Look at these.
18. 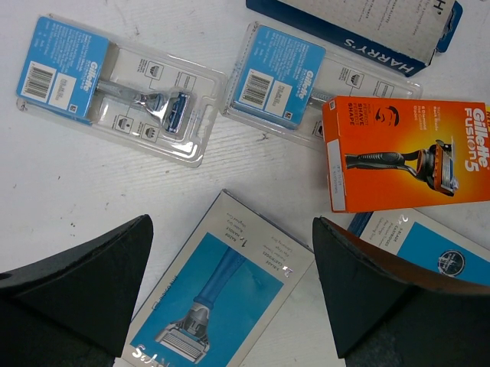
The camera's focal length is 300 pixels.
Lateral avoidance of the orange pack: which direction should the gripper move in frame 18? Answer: left
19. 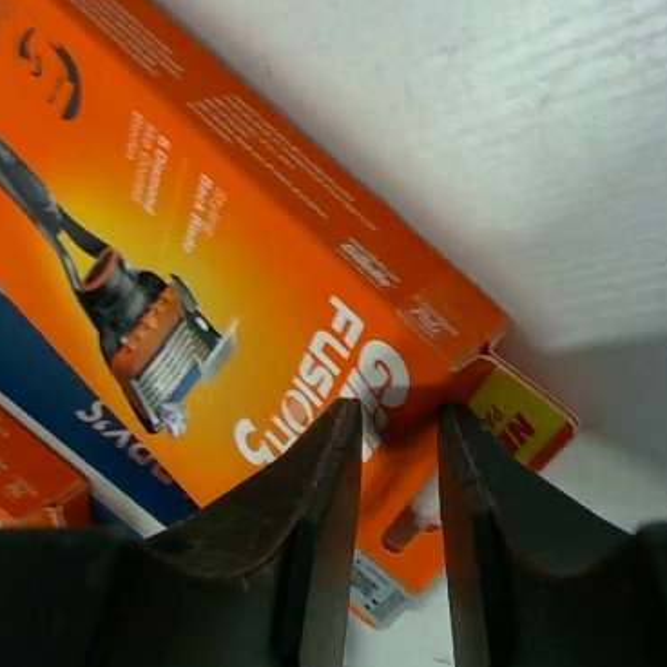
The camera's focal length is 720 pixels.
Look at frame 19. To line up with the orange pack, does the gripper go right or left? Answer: left
